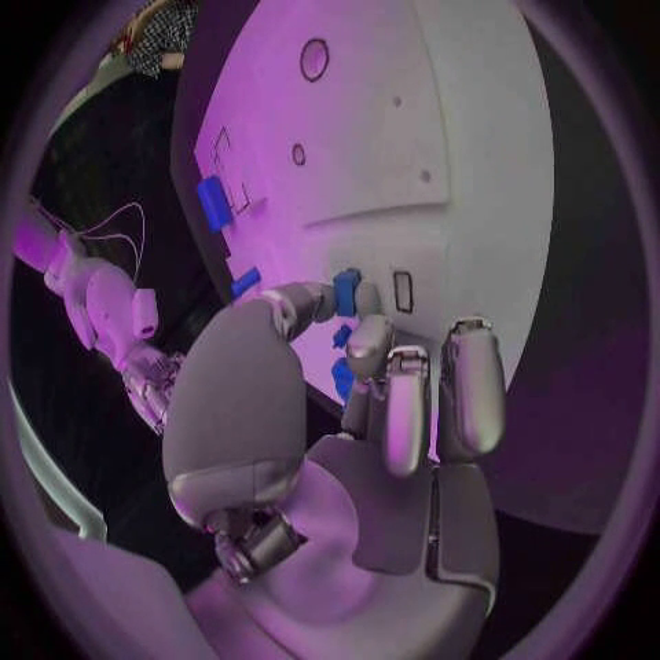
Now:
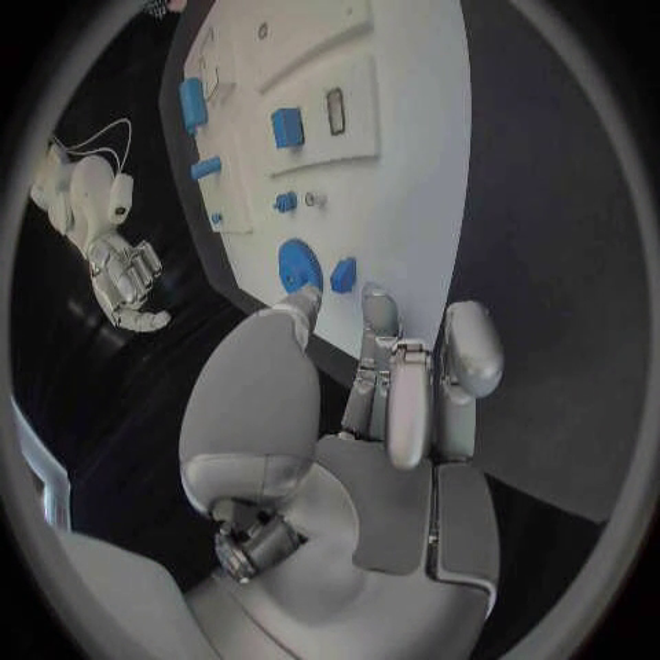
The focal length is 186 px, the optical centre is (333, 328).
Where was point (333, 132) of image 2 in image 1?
[399, 308]
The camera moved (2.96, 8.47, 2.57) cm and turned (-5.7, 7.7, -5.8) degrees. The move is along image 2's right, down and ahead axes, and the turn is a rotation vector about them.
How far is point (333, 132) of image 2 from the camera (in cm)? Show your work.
In image 1: (399, 308)
Lens distortion: small
Corrected for the turn = (399, 308) rotated by (5.7, -7.7, 5.8) degrees = (375, 296)
Shift in y = 296 - 132 = 164 px
Pixels from centre = 296 - 328 = -32 px
Depth = (focal length * move down - pixels from centre * move ahead) / shift = (186 * 8.47 - (-32) * 2.57) / 164 = (1575.42 - (-82.24)) / 164 = 1657.66 / 164 = 10.1 cm
